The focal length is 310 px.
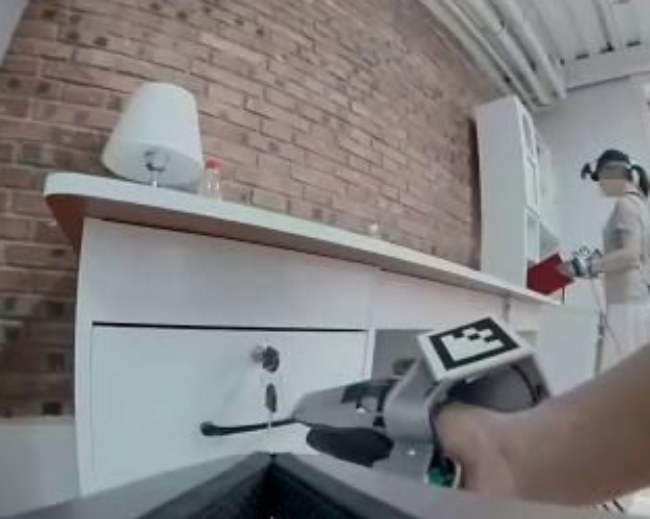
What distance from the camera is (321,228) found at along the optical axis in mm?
260

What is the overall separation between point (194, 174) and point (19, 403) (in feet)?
2.177

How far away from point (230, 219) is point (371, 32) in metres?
1.525

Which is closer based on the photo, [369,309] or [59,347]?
[369,309]

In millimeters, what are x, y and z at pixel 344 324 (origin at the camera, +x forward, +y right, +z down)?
(355, 24, 73)

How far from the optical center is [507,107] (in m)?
1.663

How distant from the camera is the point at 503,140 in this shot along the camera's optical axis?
166.8cm

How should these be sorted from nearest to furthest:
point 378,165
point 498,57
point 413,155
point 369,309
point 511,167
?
point 369,309
point 378,165
point 413,155
point 511,167
point 498,57

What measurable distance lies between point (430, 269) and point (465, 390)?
22.0 cm

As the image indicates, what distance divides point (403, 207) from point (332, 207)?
402mm

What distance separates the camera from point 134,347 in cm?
20.7

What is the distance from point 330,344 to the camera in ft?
1.114

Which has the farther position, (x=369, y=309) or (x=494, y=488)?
(x=369, y=309)

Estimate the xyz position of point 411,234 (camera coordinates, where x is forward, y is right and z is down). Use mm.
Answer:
(1376, 371, -110)

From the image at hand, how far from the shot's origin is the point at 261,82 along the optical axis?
92.6 centimetres

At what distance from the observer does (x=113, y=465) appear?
18.3 cm

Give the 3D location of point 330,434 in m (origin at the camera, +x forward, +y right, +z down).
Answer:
(0.251, 0.009, 0.152)

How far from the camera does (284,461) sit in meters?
0.089

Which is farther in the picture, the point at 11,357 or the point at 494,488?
the point at 11,357

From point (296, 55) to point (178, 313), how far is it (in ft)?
3.618

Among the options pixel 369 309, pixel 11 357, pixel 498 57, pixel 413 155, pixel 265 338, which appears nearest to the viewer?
pixel 265 338

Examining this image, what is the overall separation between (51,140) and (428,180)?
1.450 meters

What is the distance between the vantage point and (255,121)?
904 mm
